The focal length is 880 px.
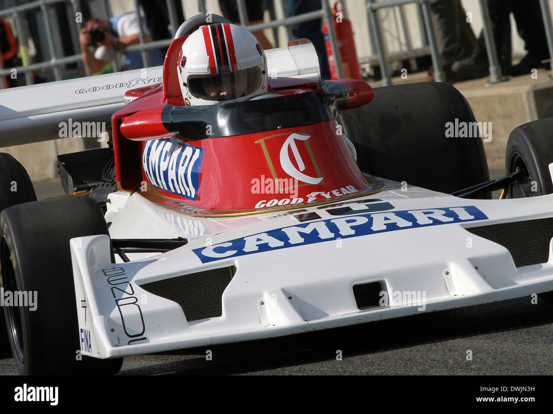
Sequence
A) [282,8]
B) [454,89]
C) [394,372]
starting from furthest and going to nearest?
[282,8] → [454,89] → [394,372]

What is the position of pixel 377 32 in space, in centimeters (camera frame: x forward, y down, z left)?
(904, -180, -104)

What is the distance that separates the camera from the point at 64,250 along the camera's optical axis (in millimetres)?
3500

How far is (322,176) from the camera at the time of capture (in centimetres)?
416

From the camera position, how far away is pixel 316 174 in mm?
4137

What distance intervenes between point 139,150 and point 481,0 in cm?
416

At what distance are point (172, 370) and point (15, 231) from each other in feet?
2.79

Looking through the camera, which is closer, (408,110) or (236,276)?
(236,276)

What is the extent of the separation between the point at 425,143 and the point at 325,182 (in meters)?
1.34

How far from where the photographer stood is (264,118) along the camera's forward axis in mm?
4168

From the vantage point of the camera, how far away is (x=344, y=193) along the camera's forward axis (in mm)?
4149

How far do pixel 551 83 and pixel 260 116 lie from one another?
387 cm

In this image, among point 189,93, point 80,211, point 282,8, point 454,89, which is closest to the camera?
point 80,211

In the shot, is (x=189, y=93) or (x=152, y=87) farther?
(x=152, y=87)

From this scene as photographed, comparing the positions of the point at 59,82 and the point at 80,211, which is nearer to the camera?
the point at 80,211

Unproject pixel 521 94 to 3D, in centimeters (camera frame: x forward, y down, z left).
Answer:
(732, -94, -205)

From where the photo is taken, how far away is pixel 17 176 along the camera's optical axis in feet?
14.3

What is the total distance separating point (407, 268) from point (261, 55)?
1.76 meters

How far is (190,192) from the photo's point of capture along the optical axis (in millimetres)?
4425

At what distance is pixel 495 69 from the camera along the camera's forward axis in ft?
26.5

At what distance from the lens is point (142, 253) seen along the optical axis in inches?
179

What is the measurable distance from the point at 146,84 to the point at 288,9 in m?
4.25

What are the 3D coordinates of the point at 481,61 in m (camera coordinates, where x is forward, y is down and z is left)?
(9.45, -1.57, -2.21)
